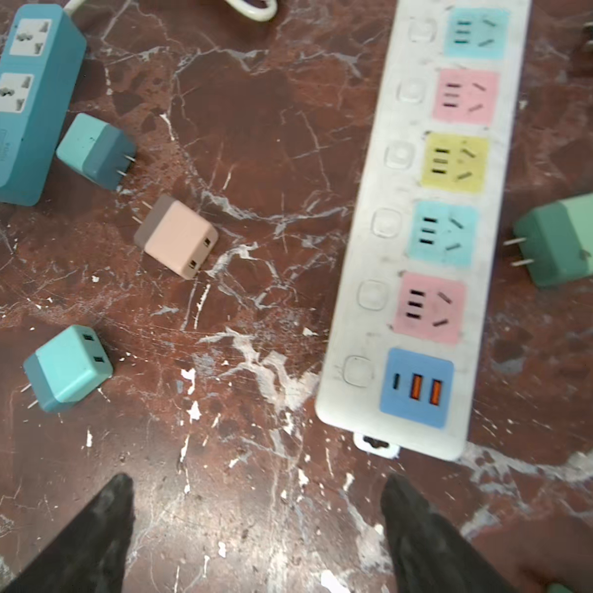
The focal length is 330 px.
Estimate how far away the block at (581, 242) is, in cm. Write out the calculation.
True size ≈ 4.2 cm
Edge pixels: (569, 198), (591, 274)
Apparent size = √((591 - 569)² + (274 - 198)²) = 79 px
Distance = focal length · true size / apparent size = 330 · 4.2 / 79 = 17.5 cm
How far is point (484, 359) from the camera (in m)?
0.207
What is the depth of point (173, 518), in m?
0.226
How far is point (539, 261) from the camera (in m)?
0.196
